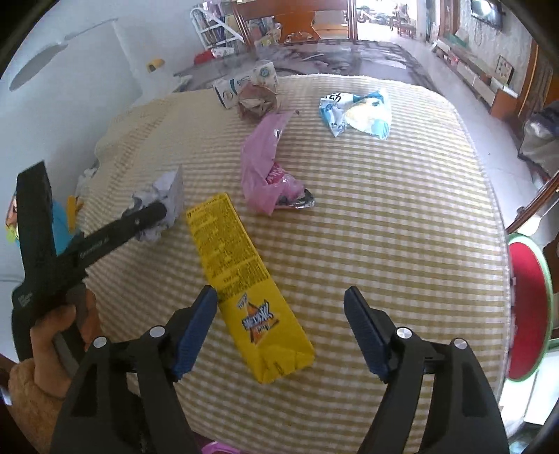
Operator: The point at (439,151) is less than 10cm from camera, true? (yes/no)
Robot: no
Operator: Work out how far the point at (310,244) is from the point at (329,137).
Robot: 142mm
